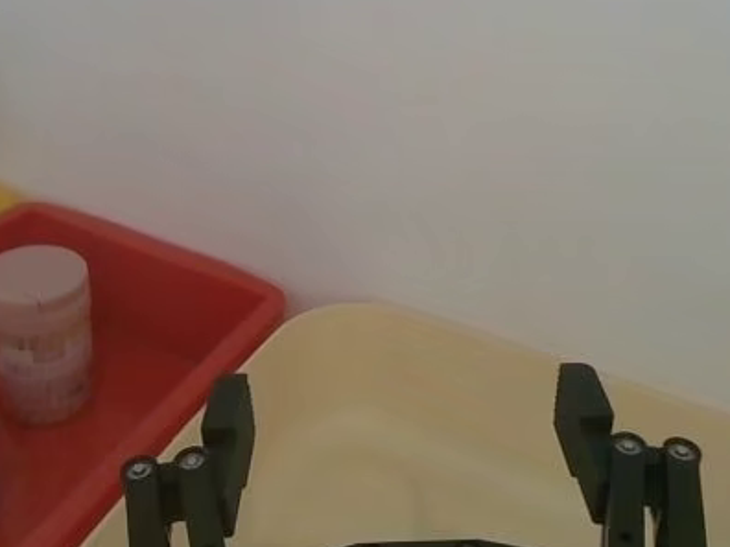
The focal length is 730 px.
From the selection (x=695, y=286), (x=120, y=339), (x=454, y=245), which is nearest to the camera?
(x=695, y=286)

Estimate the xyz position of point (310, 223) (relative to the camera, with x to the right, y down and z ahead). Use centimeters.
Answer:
(-2.9, -2.7, 38.3)

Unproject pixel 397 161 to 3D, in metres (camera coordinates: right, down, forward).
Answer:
(0.016, -0.054, 0.347)

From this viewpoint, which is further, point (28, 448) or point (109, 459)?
point (28, 448)

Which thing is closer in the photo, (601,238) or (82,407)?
(601,238)

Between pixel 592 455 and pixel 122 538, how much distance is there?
0.175 metres

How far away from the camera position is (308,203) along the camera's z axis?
37.7 centimetres

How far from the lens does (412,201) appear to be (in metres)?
0.355

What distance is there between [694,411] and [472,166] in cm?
15.3

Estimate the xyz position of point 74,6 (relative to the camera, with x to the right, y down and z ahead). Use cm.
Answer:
(-15.2, -14.0, 37.2)

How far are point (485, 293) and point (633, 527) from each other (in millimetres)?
230

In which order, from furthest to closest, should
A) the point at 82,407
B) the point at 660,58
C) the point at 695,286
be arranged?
the point at 82,407, the point at 695,286, the point at 660,58

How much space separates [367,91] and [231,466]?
0.726 feet

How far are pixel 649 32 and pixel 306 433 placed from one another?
0.830 ft

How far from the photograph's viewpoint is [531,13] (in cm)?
28.9

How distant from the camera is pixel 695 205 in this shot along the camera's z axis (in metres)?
0.304

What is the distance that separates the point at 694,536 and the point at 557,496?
254 mm

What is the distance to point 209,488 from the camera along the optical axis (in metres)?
0.147

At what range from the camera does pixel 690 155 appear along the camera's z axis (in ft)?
0.966

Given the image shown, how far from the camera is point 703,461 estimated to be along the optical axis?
33.9cm

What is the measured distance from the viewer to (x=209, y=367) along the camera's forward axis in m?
0.331

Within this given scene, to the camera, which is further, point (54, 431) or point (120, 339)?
point (120, 339)

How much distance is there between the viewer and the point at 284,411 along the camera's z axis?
1.214 ft
